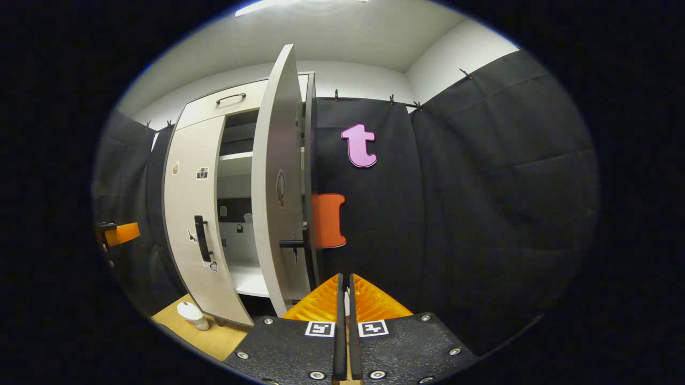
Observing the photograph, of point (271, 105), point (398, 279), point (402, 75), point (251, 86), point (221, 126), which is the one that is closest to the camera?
point (271, 105)

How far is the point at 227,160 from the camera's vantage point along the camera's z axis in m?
0.38

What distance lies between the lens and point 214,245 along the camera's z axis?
0.26m

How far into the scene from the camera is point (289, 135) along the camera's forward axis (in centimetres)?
24.7

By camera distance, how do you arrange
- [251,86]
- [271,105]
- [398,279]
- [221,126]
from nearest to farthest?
[271,105]
[221,126]
[251,86]
[398,279]

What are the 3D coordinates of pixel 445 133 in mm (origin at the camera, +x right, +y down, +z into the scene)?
(564, -398, 767)

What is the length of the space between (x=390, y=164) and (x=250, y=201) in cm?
72.9

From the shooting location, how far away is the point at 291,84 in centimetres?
21.5

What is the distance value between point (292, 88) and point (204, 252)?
0.41 m

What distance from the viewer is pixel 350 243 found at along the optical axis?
82.8 cm

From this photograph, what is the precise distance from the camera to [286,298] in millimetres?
148

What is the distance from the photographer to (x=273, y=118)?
0.501 ft

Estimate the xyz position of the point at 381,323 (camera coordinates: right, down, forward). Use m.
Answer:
(0.019, 0.071, 0.061)

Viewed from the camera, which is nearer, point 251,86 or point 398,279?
point 251,86

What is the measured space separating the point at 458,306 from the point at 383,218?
0.73 metres

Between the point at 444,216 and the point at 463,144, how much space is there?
17.46 inches

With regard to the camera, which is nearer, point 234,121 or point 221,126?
point 221,126

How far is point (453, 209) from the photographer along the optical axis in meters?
0.74

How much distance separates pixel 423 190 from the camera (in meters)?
0.93

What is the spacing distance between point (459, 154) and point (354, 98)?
2.367ft

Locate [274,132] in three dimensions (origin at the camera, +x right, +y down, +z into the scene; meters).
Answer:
(-0.074, -0.078, 0.162)

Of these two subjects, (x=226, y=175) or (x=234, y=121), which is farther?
(x=226, y=175)

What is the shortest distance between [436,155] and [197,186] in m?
1.07
